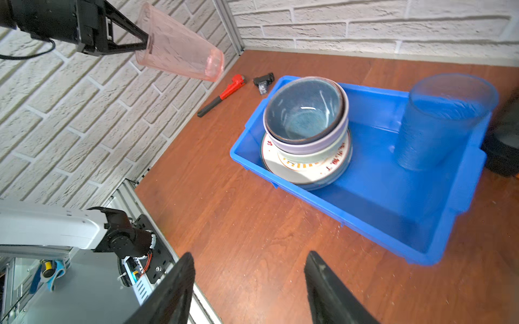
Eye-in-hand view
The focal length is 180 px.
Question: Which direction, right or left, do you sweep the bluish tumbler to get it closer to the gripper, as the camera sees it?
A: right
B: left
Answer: B: left

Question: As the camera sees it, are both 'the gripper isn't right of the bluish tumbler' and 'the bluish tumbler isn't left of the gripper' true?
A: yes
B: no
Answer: A: yes

